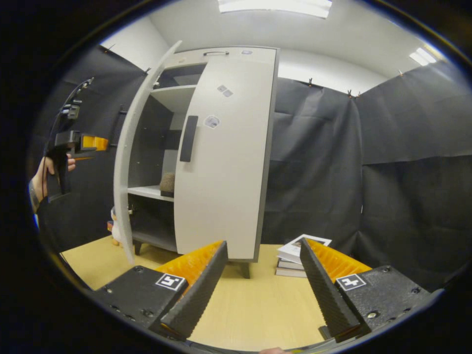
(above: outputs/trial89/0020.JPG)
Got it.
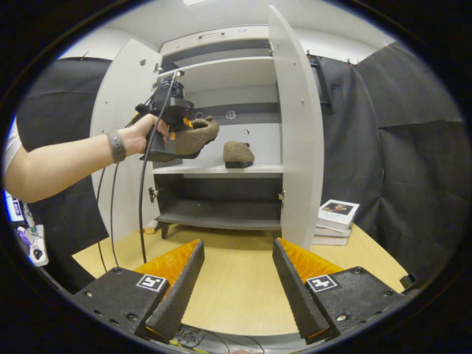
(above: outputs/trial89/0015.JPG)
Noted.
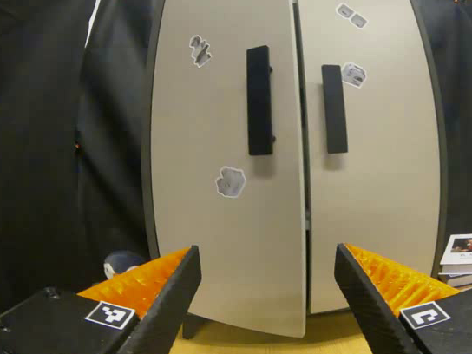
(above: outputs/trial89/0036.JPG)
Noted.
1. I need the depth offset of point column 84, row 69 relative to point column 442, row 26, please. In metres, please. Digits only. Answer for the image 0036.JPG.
0.28
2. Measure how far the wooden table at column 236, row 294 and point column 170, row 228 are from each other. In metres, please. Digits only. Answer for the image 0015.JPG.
0.49
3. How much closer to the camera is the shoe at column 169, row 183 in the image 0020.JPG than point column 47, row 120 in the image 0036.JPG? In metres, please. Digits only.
0.27
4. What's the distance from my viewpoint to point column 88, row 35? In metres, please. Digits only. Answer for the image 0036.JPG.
0.89
